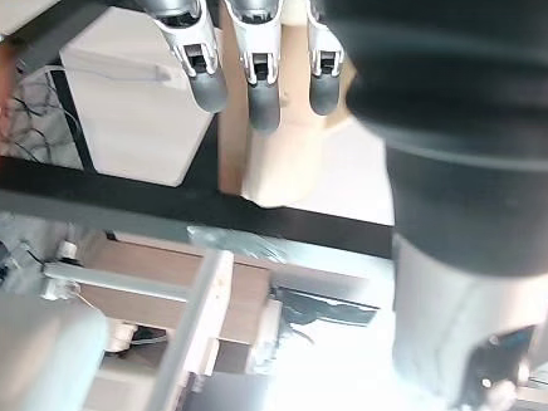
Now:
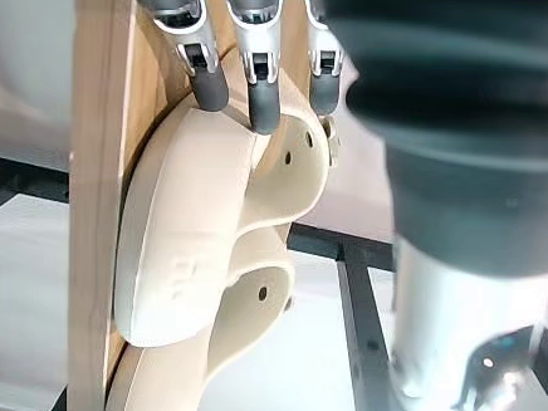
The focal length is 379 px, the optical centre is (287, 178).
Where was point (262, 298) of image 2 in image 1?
hidden
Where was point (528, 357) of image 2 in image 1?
on the gripper
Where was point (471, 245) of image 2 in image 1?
on the gripper
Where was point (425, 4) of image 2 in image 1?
on the gripper
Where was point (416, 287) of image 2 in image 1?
on the gripper
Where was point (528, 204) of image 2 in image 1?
on the gripper
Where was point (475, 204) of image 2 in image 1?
on the gripper
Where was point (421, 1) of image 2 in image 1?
on the gripper
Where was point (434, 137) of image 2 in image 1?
on the gripper
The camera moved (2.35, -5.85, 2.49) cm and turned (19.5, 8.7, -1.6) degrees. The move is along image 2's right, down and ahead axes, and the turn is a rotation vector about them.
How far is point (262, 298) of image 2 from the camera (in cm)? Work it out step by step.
Match in image 1: hidden, so can't triangulate
Depth by eye: about 24.8 cm
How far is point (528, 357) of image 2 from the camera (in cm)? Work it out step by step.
Match in image 1: it moves with the camera, so can't triangulate
Depth by eye: about 9.0 cm
